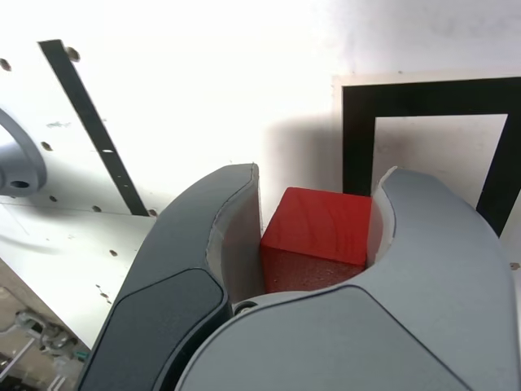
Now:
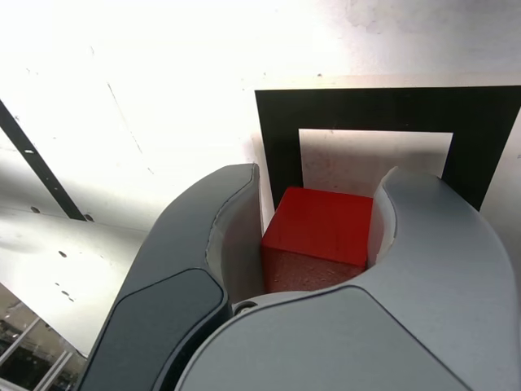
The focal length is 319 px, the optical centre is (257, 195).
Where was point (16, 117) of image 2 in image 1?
[104, 119]
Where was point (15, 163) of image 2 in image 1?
[89, 163]
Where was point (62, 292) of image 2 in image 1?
[101, 294]
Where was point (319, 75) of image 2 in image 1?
[399, 72]
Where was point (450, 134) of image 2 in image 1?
[505, 116]
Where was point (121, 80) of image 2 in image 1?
[220, 81]
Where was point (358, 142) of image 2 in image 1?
[426, 126]
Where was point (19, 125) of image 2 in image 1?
[104, 127]
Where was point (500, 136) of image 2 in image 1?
out of view
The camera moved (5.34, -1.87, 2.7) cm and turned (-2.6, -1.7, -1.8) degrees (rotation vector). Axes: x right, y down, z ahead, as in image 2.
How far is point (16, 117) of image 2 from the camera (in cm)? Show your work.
Match in image 1: (104, 119)
Lens distortion: small
Corrected for the turn = (104, 119) rotated by (2.6, 1.7, 1.8) degrees = (116, 100)
Parallax in x = 116 − 16 = 100 px
Pixels from centre = 116 − 257 = -141 px
Depth = (focal length × move right − pixels from centre × move ahead) ÷ parallax = (319 × 5.34 − (-141) × 2.7) ÷ 100 = (1703.46 − (-380.7)) ÷ 100 = 2084.16 ÷ 100 = 20.8 cm
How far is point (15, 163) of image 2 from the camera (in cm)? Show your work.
Match in image 1: (89, 163)
Lens distortion: small
Corrected for the turn = (89, 163) rotated by (2.6, 1.7, 1.8) degrees = (101, 144)
Parallax in x = 101 − 15 = 86 px
Pixels from centre = 101 − 257 = -156 px
Depth = (focal length × move right − pixels from centre × move ahead) ÷ parallax = (319 × 5.34 − (-156) × 2.7) ÷ 86 = (1703.46 − (-421.2)) ÷ 86 = 2124.66 ÷ 86 = 24.7 cm
